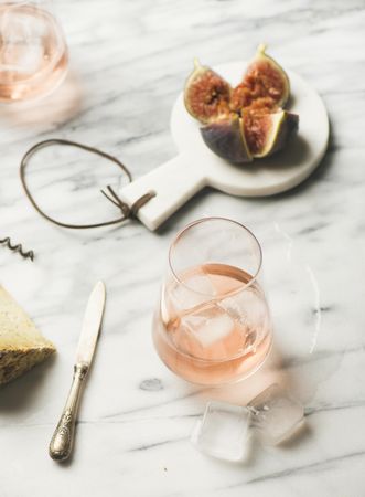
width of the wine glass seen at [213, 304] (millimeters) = 81
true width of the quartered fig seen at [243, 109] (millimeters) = 104
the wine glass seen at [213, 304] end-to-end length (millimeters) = 124
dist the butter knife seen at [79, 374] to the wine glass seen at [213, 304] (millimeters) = 133
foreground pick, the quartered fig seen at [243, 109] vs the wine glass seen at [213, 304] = wine glass
